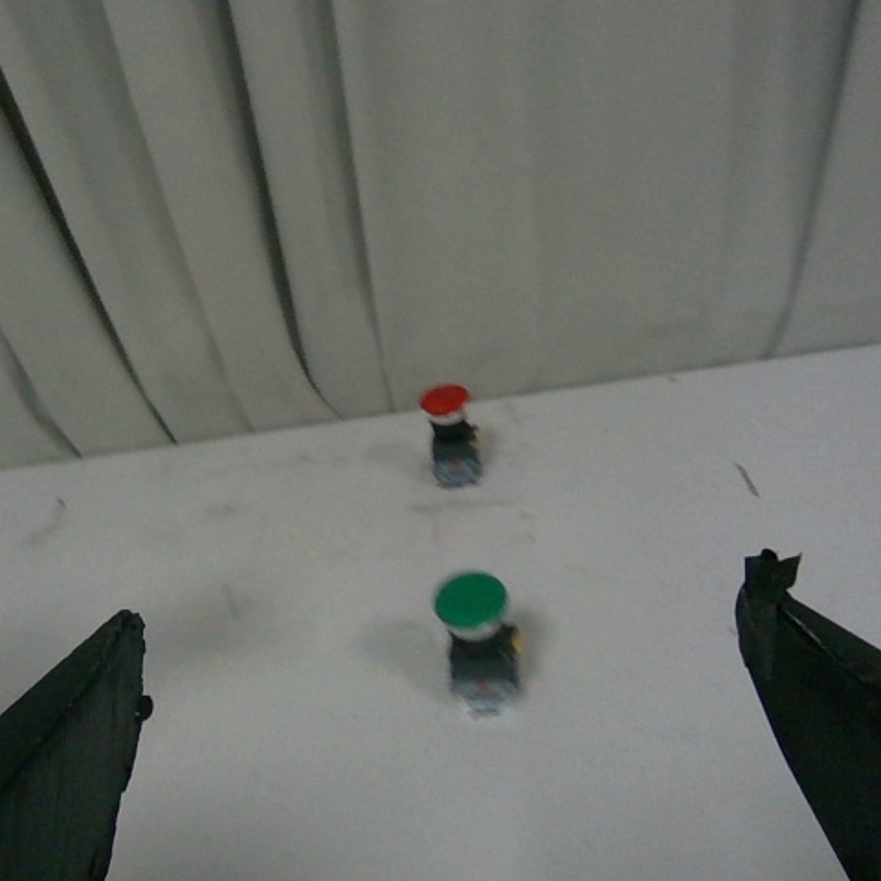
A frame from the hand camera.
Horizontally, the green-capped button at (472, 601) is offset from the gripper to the right.
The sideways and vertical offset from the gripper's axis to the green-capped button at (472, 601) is 5 cm to the right and 18 cm down.
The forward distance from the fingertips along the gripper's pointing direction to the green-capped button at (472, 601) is 21 cm.
